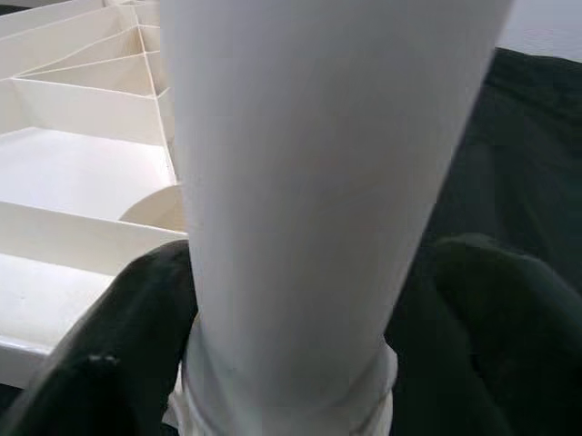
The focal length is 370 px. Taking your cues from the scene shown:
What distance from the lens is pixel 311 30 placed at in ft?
0.130

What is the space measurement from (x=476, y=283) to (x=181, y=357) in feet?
0.205

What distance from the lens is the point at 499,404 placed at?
0.067m

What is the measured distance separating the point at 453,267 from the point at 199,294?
0.057 m

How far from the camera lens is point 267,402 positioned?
0.217 ft

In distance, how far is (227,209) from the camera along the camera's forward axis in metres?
0.052

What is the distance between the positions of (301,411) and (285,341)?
0.018 meters

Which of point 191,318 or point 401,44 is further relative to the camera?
point 191,318

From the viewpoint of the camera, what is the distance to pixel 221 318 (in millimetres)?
63

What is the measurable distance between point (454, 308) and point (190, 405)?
0.199 feet

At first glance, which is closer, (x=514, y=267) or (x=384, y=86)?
(x=384, y=86)

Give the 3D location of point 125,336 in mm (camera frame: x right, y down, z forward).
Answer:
(-26, 20, 58)

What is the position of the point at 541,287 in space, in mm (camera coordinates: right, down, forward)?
(45, 13, 66)

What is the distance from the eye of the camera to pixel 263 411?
0.222 feet

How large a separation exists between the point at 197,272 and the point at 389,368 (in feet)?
0.158

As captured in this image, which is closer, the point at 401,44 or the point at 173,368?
the point at 401,44

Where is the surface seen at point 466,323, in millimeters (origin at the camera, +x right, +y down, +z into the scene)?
(38, 24, 79)

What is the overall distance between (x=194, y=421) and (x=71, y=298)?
115 millimetres

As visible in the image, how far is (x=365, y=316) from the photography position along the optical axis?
6.1 cm

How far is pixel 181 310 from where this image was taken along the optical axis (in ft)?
0.231

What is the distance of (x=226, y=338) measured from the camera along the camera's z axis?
6.4 cm
